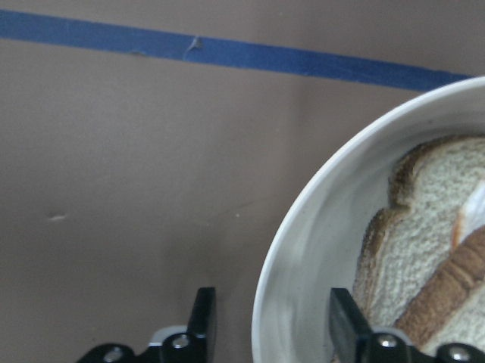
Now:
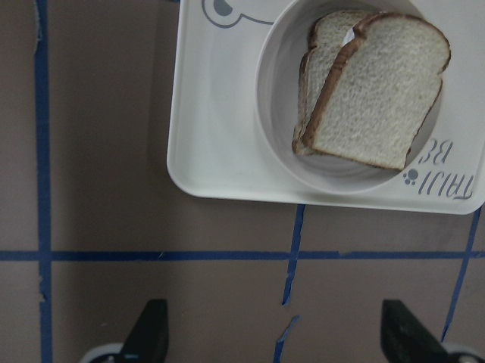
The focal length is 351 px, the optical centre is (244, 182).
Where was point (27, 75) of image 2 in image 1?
out of view
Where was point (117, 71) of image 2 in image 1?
out of view
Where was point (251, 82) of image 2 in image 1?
out of view
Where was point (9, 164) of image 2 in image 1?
out of view
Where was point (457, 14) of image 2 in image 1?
out of view
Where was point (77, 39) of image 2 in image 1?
out of view
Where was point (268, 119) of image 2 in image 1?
out of view
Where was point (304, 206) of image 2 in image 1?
out of view
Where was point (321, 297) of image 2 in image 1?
out of view
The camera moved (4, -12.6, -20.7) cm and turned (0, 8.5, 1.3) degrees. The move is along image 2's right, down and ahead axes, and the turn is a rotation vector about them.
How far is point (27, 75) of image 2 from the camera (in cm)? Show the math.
Match in image 1: out of view, so can't triangulate
Depth by eye ≈ 27.4 cm
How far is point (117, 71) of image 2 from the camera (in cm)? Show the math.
Match in image 1: out of view, so can't triangulate
Depth by eye ≈ 29.1 cm
